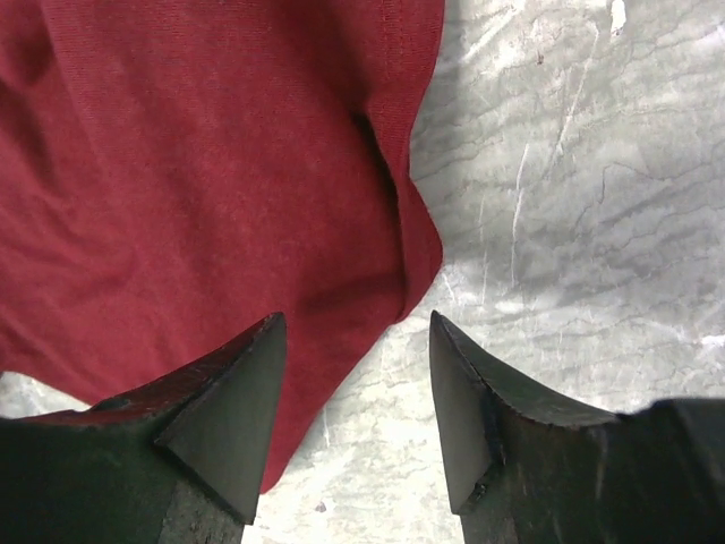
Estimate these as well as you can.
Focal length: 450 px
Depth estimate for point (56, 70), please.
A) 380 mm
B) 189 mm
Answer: B
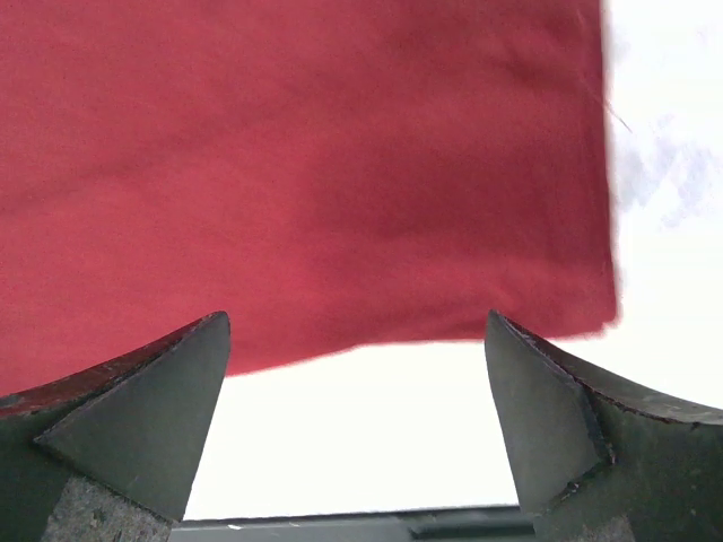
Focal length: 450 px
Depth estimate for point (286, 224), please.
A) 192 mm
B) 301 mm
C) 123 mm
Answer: A
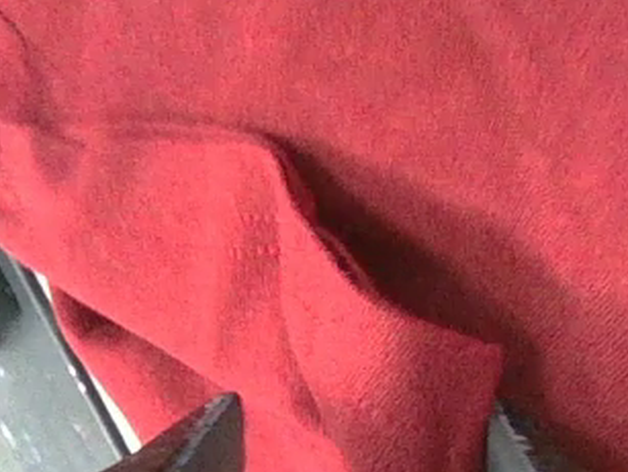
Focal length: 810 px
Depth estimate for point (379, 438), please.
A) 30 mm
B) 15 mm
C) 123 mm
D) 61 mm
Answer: C
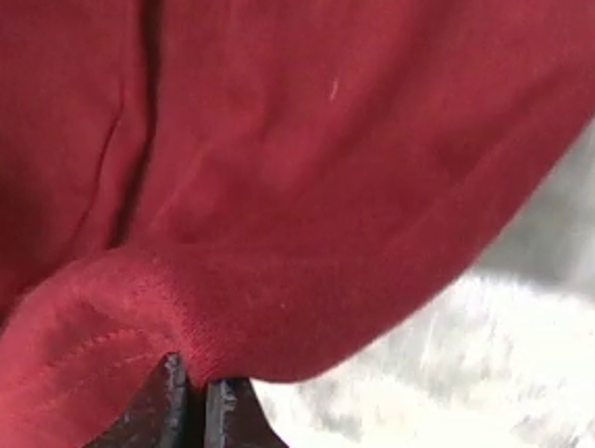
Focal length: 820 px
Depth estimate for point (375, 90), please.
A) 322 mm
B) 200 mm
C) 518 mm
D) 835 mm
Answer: B
